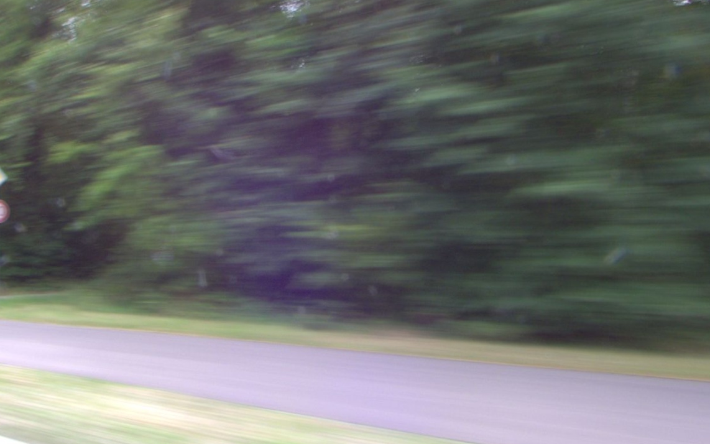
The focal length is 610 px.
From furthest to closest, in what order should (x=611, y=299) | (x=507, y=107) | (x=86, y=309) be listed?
(x=86, y=309), (x=507, y=107), (x=611, y=299)

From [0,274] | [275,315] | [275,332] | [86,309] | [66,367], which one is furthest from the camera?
[0,274]

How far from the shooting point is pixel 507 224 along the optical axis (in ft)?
32.8

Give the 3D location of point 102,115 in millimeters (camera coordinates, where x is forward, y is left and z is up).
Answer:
(13235, 5661, 2303)

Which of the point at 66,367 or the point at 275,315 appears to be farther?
the point at 275,315

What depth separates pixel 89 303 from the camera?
15.0m

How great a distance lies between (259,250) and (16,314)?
21.0 ft

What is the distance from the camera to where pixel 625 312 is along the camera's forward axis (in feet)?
30.5

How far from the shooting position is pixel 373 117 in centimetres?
1254

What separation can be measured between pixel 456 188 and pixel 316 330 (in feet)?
11.7

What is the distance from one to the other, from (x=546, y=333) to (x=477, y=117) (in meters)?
3.49

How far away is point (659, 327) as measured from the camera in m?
10.0

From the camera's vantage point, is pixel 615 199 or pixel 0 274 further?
pixel 0 274

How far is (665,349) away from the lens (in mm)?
9063

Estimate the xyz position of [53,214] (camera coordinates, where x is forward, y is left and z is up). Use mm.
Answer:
(29681, 15374, 389)

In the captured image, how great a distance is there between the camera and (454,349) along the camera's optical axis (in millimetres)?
9403

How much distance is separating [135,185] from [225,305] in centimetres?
328

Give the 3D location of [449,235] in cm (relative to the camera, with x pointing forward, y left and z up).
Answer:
(1067, -157, -24)

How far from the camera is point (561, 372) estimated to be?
786 centimetres

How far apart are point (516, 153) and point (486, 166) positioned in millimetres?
646

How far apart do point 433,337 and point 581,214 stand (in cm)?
299

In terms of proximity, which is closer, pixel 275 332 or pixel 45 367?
pixel 45 367

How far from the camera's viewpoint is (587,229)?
30.7 feet
